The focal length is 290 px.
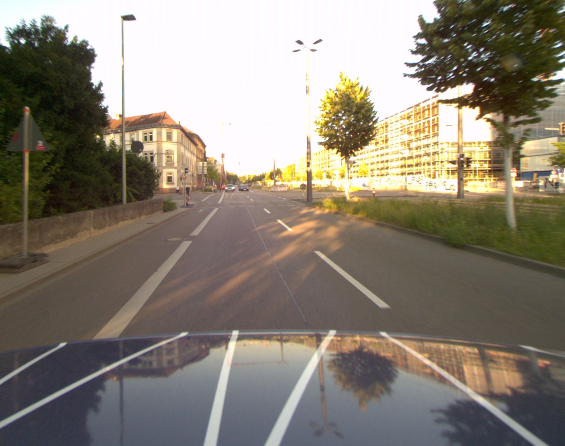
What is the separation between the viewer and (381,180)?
78641 mm

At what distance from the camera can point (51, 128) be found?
24.7 feet

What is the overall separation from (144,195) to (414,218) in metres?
12.3

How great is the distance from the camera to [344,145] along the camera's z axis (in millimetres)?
16567

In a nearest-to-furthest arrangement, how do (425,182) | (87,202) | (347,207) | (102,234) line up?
(102,234), (87,202), (347,207), (425,182)

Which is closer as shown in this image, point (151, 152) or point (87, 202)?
point (87, 202)

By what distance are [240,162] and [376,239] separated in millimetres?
47116

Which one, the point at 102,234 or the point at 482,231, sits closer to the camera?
the point at 482,231

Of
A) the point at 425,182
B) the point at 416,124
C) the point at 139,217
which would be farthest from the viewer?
the point at 416,124

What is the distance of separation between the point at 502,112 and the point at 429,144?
235 feet

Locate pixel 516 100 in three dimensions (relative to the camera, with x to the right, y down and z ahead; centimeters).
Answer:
(505, -274, 695)

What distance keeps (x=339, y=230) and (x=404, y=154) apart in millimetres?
79724

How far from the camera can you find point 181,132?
49184mm

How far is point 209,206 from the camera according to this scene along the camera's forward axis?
880 inches

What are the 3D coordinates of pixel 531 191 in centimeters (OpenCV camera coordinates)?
(3280, -472, 4450)

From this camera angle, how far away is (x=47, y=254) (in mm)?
5802

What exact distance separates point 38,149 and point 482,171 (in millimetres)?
80621

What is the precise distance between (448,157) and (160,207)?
2673 inches

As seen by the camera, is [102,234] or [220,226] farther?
[220,226]

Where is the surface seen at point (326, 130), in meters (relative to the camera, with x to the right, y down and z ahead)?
(2.50, -5.50, 17.04)

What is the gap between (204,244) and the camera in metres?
8.23

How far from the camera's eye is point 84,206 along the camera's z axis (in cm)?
954

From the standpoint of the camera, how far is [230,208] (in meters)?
20.1
